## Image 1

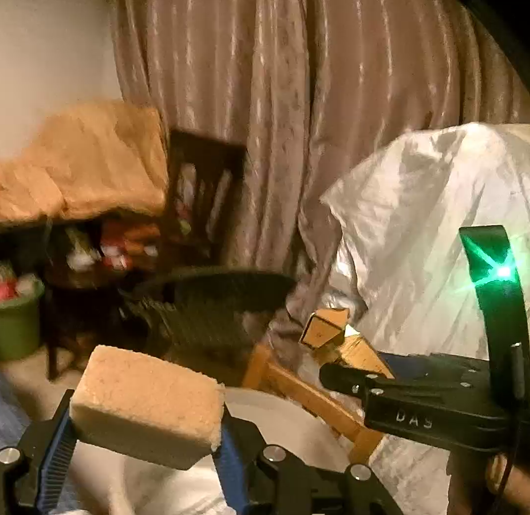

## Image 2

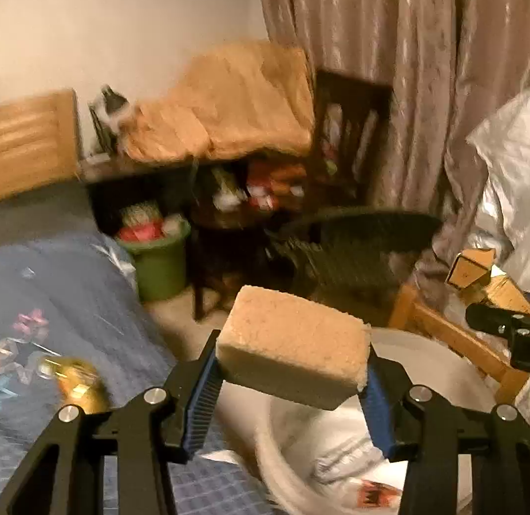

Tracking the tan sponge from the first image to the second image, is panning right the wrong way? no
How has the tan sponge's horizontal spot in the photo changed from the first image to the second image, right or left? right
